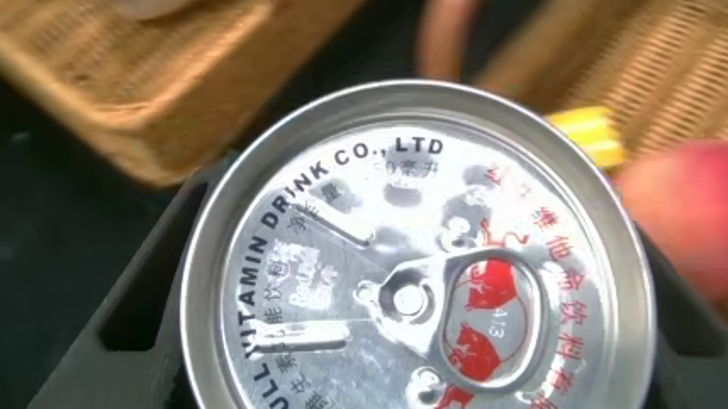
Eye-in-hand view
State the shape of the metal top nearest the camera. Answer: It is round.
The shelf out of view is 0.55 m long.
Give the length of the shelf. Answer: 0.55 m
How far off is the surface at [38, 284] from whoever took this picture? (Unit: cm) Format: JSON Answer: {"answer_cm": 27.2}
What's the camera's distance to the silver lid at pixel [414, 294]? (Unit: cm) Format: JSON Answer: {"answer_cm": 8.2}
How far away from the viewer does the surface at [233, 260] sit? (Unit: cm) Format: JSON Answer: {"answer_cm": 8.3}
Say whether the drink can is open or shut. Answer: Shut
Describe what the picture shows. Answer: A close-up from above of the silver top of a drink can with a pull tab and red and black printing, with blurry woven baskets and a reddish round object behind it.
